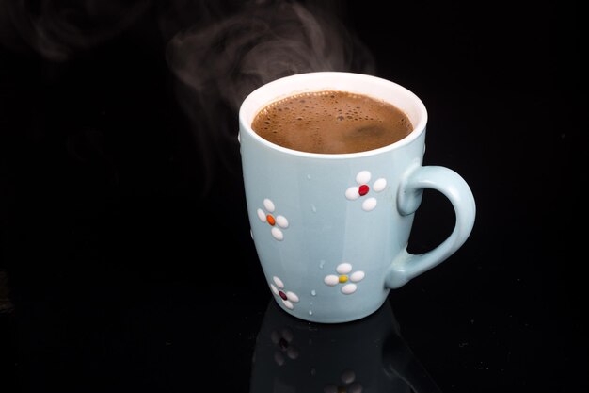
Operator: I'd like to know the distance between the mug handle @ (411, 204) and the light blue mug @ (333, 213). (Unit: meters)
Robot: 0.04
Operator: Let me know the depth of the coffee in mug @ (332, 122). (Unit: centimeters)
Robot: 72
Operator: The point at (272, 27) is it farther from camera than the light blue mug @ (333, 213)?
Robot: Yes
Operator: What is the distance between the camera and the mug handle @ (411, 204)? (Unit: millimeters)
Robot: 689
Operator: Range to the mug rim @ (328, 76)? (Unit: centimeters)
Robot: 73
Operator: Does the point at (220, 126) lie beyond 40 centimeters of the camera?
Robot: Yes
